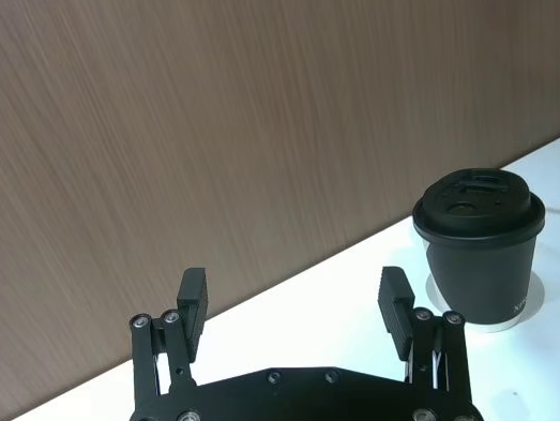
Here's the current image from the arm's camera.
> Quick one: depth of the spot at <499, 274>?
29.2 centimetres
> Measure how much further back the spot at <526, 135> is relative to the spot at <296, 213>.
11.1 centimetres
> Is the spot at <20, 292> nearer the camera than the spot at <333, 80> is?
yes
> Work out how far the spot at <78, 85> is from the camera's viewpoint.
31.8 centimetres
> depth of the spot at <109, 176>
35.0 centimetres
